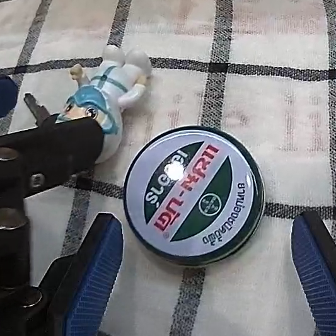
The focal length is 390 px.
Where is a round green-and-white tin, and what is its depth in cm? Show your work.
Pixel: (194, 196)
Opposite edges: (123, 196), (263, 196)
Size in pixels = 263 − 123 = 140 px
Real size ≈ 4.8 cm
Distance from the camera = focal length × real size ÷ size in pixels = 390 × 4.8 ÷ 140 = 13.4 cm
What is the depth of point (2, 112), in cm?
14.8
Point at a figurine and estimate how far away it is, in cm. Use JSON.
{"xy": [115, 96], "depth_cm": 15.0}
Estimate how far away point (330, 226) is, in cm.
13.2
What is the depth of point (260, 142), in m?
0.15
